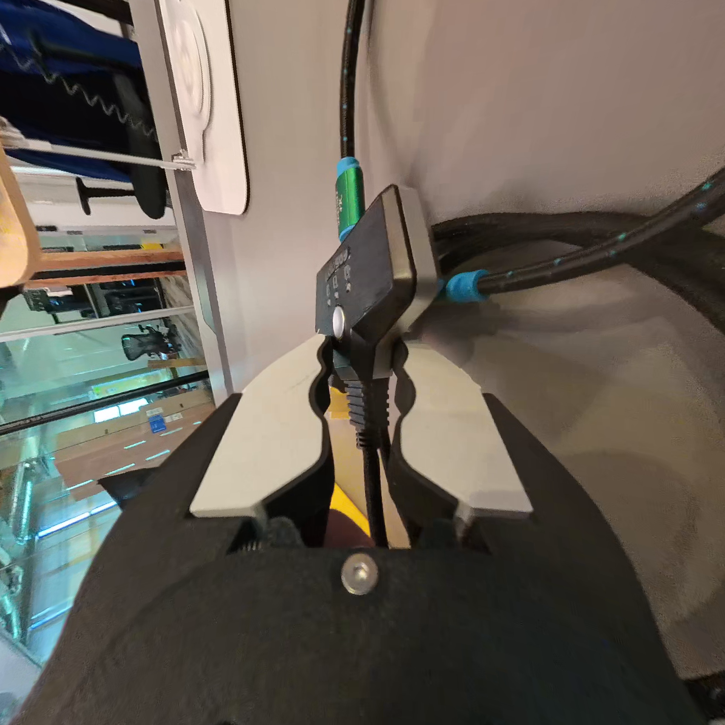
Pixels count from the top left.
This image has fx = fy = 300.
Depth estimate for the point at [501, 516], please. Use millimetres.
About 61 millimetres.
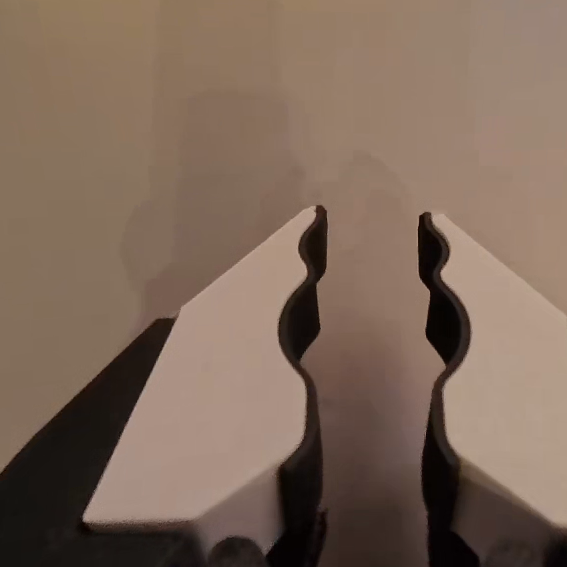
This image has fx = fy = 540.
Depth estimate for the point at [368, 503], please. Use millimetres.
About 151 millimetres.
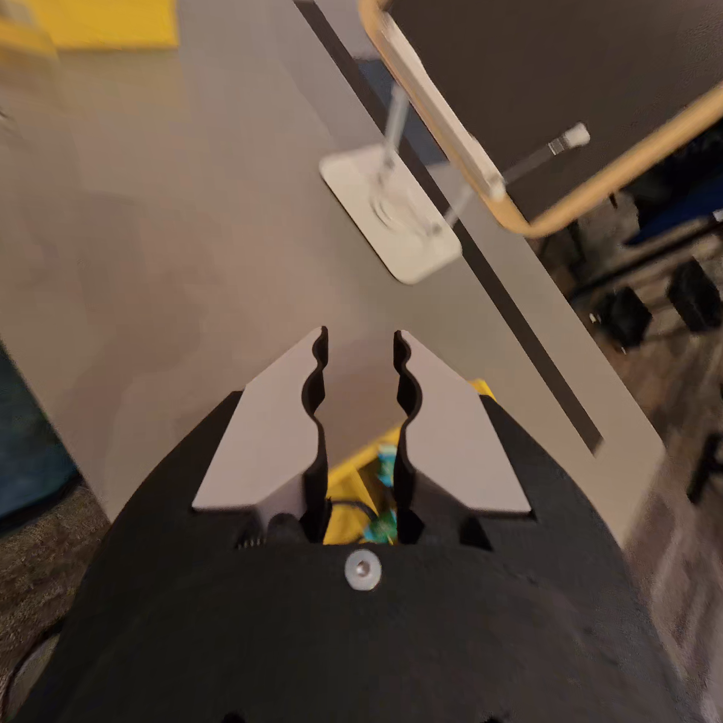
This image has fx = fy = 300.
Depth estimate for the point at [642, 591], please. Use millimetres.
About 1380 millimetres.
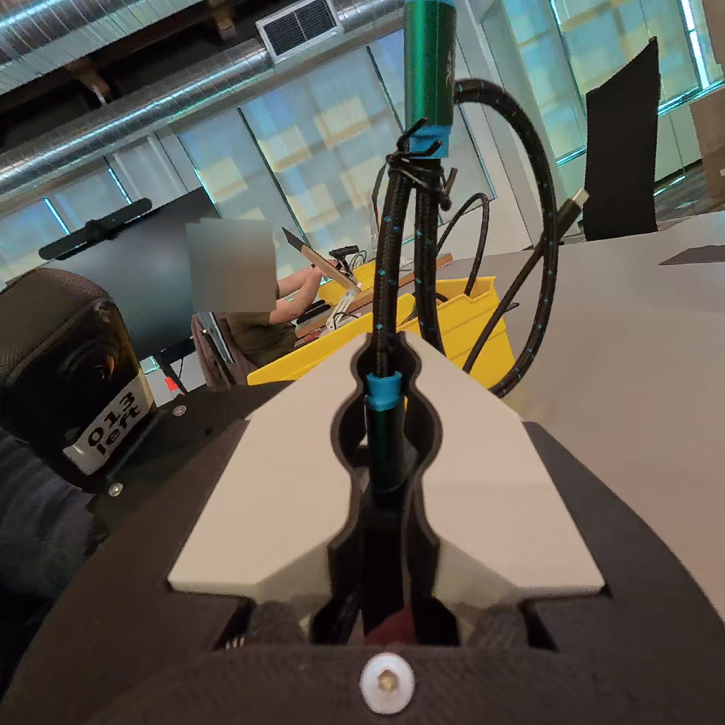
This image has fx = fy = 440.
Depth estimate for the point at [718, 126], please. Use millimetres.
About 3297 millimetres.
